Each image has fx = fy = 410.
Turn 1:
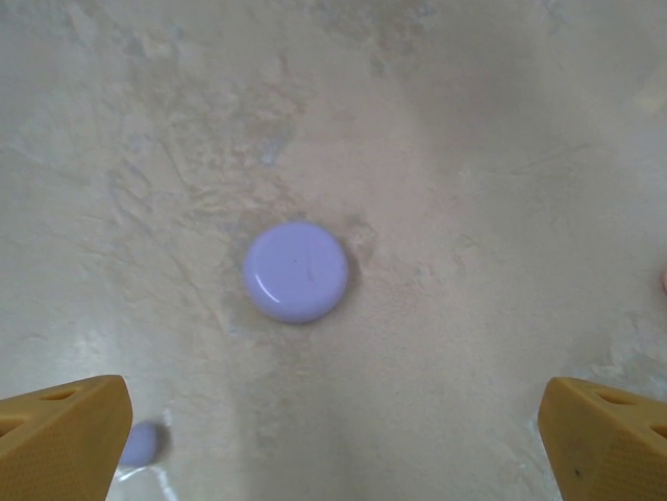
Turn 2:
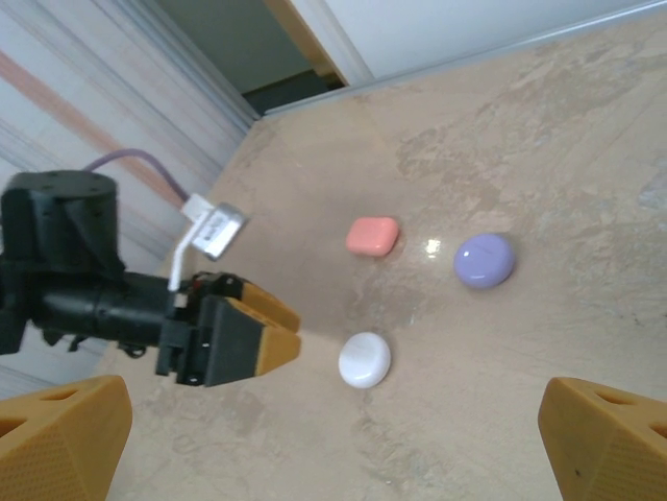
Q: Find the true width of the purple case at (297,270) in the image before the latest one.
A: The breadth of the purple case at (297,270) in the image before the latest one is about 49 mm.
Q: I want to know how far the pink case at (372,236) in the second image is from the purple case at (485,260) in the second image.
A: A straight line from the pink case at (372,236) in the second image to the purple case at (485,260) in the second image would be 133 mm long.
